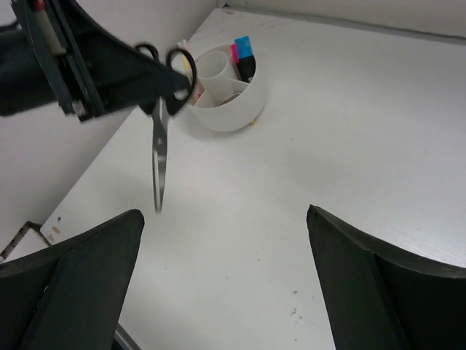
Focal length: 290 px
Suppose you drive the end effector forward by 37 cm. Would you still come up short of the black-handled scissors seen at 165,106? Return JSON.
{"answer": false}

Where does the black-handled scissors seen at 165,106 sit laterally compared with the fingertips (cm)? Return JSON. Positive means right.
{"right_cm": -6.0}

